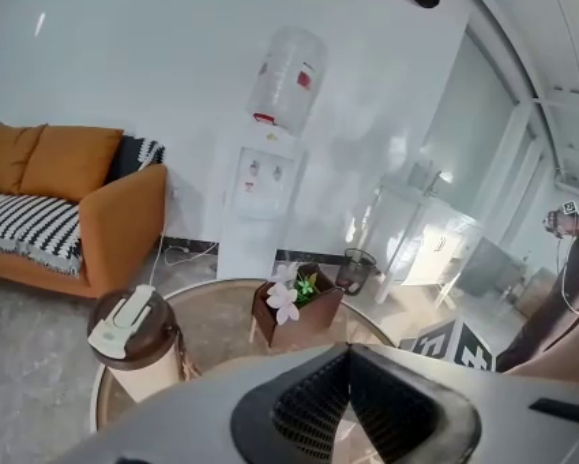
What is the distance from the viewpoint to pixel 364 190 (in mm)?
1445

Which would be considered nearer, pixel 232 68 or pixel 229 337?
pixel 229 337

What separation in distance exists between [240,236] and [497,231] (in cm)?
371.3

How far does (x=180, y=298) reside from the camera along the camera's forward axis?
1.493ft

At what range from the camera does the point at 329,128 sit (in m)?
1.214

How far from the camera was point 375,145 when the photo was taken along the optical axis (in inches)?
51.37

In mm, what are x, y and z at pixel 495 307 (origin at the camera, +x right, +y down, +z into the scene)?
(2354, 902, 1538)

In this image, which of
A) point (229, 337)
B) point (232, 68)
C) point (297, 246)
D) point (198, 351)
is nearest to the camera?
point (198, 351)

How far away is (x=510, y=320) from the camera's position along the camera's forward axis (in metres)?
1.369

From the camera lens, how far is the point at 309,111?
1.149 m

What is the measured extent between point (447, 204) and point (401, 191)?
1.122 metres

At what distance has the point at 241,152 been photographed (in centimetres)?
89.6

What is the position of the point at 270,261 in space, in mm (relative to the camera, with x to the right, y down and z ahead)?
(-111, 165, 1184)

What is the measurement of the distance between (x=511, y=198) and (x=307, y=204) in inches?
133.67

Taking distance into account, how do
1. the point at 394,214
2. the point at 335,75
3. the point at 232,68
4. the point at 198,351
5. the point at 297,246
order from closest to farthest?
1. the point at 198,351
2. the point at 232,68
3. the point at 335,75
4. the point at 394,214
5. the point at 297,246

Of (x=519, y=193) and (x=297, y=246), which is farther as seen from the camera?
(x=519, y=193)

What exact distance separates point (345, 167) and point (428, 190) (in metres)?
0.837

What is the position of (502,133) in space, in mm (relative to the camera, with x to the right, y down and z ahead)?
(2596, -1366, 1596)

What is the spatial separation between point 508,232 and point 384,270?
2868 millimetres

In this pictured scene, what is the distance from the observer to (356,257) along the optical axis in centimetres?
145.9

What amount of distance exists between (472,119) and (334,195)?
1.787 metres

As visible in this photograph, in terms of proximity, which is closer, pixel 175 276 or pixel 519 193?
pixel 175 276

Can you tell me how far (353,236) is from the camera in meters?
1.615
